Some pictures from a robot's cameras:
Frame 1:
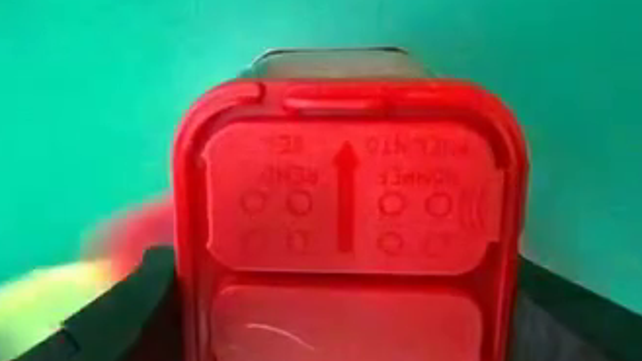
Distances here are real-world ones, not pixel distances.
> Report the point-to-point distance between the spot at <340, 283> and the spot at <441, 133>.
The 3D distance between the spot at <340, 283> and the spot at <441, 133> comes to 24 mm.
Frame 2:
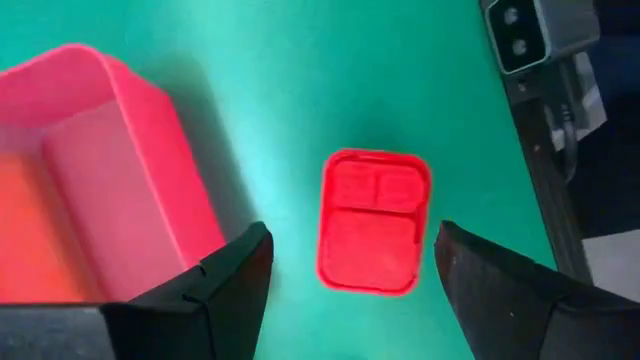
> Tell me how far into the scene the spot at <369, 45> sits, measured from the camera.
The spot at <369, 45> is at a depth of 218 mm.
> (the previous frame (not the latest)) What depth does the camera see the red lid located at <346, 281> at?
In camera coordinates, the red lid located at <346, 281> has a depth of 85 mm.
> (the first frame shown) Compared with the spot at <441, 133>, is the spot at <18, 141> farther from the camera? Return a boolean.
true
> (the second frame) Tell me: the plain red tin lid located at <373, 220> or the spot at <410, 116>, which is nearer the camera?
Looking at the plain red tin lid located at <373, 220> and the spot at <410, 116>, what sits nearer the lens is the plain red tin lid located at <373, 220>.
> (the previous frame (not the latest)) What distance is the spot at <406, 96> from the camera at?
From the lens, the spot at <406, 96> is about 80 mm away.
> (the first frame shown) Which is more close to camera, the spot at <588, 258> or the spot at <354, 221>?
In the comparison between the spot at <588, 258> and the spot at <354, 221>, the closer to the camera is the spot at <354, 221>.
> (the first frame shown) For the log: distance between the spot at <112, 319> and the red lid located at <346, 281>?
As the crow flies, the spot at <112, 319> to the red lid located at <346, 281> is 31 mm.
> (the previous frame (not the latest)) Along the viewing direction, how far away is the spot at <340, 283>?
The image puts the spot at <340, 283> at a depth of 86 mm.
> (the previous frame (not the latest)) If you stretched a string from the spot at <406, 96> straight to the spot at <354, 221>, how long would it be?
From the spot at <406, 96> to the spot at <354, 221> it is 17 mm.
